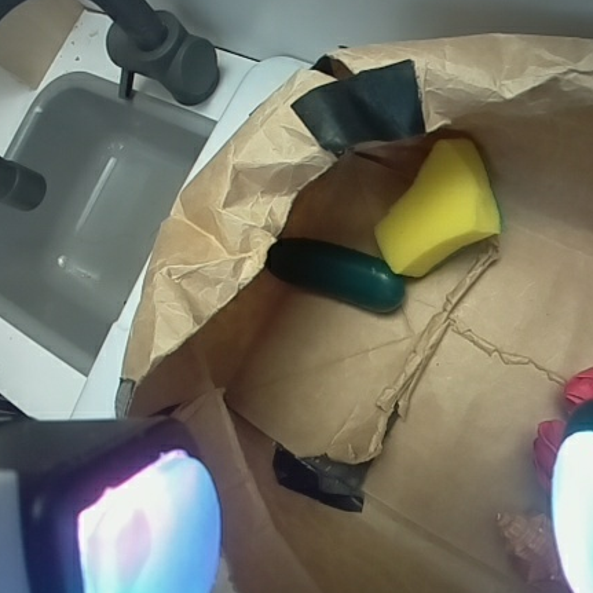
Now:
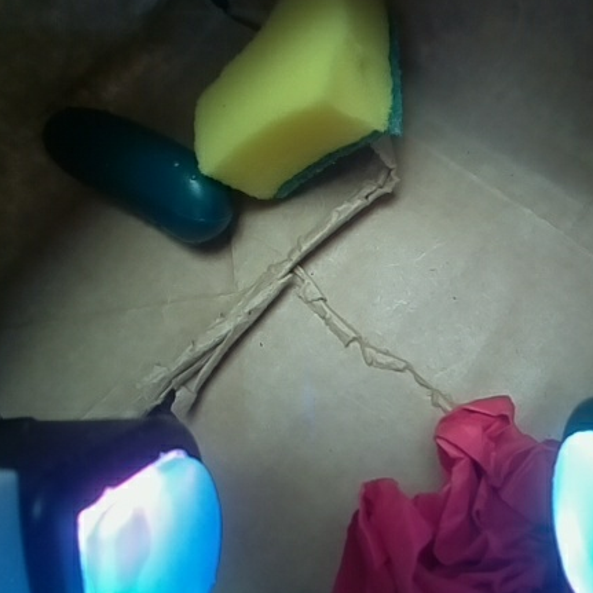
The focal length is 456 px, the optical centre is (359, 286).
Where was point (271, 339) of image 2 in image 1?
[443, 359]
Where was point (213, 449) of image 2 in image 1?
[423, 432]
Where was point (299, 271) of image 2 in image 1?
[451, 316]
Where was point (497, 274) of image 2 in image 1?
[570, 294]
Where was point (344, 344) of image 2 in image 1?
[489, 354]
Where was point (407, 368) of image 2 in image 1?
[530, 361]
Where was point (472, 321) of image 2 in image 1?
[561, 325]
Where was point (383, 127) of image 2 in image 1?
[498, 230]
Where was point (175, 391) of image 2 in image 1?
[398, 402]
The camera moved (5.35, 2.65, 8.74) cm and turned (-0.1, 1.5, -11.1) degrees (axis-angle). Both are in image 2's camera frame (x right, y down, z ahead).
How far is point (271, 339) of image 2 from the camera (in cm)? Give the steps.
Match in image 1: (443, 359)
Lens distortion: small
With the camera's turn undone = (443, 359) rotated by (0.1, -1.5, 11.1) degrees = (415, 371)
Shift in x = 415 - 271 = 144 px
Pixels from centre = 415 - 359 = 56 px
Depth = (focal length × move right - pixels from centre × move ahead) / shift = (456 × 5.35 - 56 × 8.74) / 144 = (2439.6 - 489.44) / 144 = 1950.16 / 144 = 13.5 cm
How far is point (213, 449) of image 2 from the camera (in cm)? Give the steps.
Match in image 1: (423, 432)
Lens distortion: small
With the camera's turn undone = (423, 432) rotated by (0.1, -1.5, 11.1) degrees = (382, 439)
Shift in x = 382 - 213 = 169 px
Pixels from centre = 382 - 359 = 23 px
Depth = (focal length × move right - pixels from centre × move ahead) / shift = (456 × 5.35 - 23 × 8.74) / 169 = (2439.6 - 201.02) / 169 = 2238.58 / 169 = 13.2 cm
